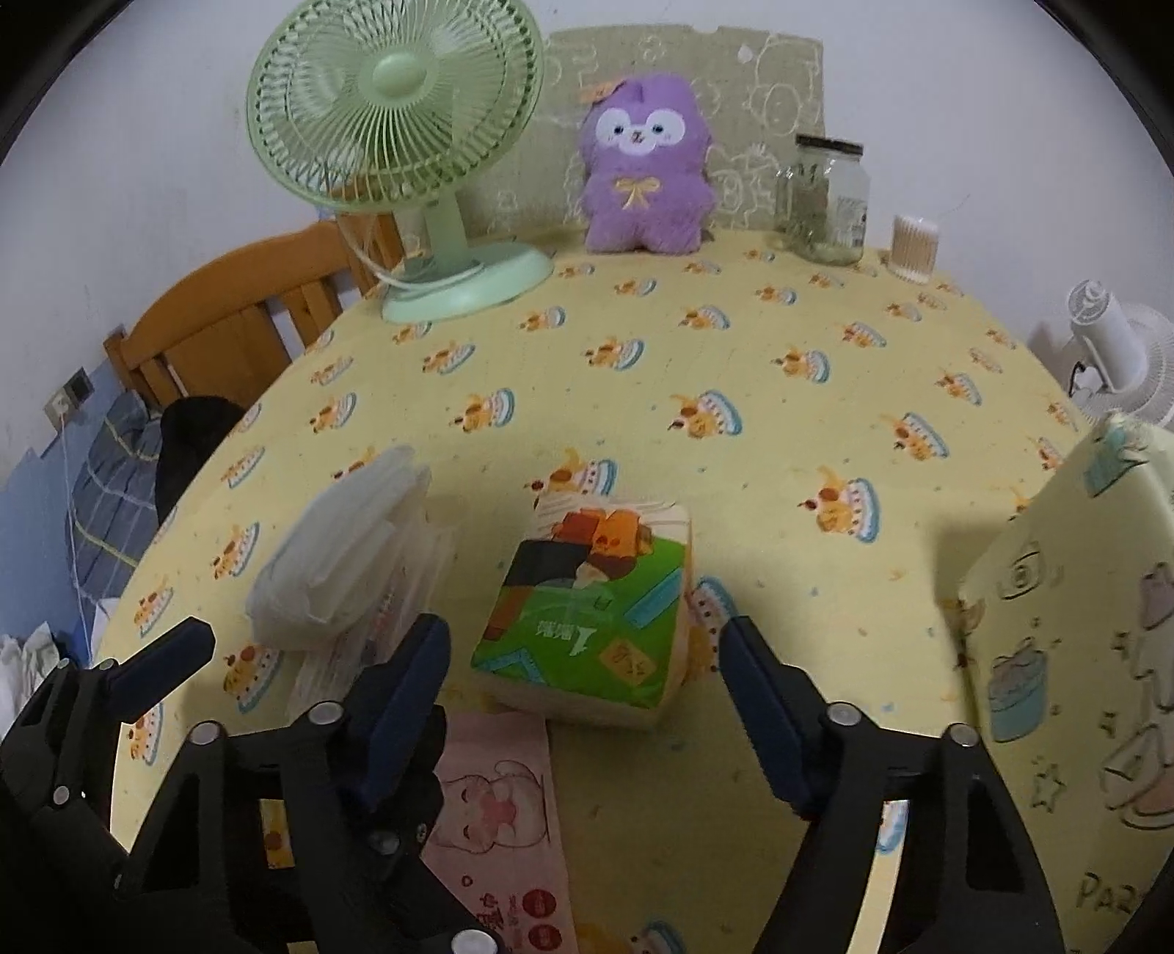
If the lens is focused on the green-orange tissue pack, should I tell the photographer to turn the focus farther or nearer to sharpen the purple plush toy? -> Farther
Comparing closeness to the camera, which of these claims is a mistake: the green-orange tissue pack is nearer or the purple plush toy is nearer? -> The purple plush toy is nearer
